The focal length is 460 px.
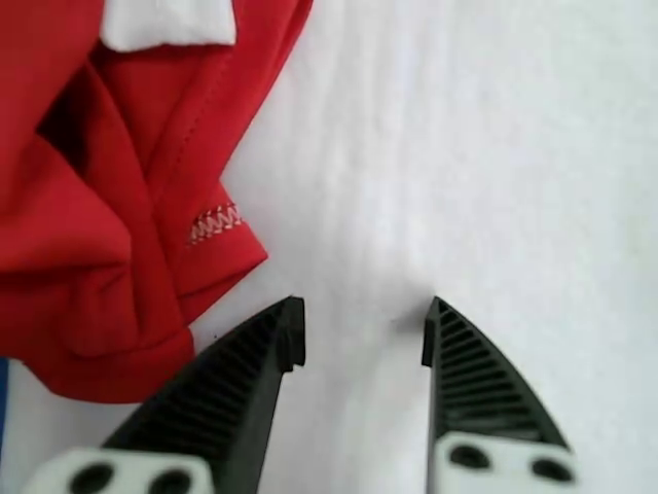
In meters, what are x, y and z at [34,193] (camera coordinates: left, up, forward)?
(0.054, 0.010, 0.086)

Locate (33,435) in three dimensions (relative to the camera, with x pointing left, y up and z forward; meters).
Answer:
(0.098, -0.062, 0.154)

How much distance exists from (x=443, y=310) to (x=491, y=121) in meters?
0.05

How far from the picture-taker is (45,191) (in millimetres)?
88

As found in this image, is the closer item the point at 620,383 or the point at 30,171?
the point at 30,171

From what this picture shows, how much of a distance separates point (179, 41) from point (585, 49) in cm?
9.5

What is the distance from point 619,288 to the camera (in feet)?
0.38

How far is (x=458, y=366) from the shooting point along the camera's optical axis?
3.78 inches

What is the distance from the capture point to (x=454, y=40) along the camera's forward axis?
0.11 meters

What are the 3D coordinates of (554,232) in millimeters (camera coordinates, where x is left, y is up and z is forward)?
(-56, 4, 116)

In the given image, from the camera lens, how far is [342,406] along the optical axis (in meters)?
0.13

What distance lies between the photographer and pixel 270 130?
0.411ft

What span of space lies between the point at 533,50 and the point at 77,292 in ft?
0.40

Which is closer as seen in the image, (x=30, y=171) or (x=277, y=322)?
(x=30, y=171)

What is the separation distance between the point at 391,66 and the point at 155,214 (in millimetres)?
70

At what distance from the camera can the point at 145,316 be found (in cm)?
12.1

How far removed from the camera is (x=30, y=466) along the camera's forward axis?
15.6 cm

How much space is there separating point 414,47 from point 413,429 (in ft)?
0.33

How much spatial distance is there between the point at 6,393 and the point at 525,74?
0.18 m

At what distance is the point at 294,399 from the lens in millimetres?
134
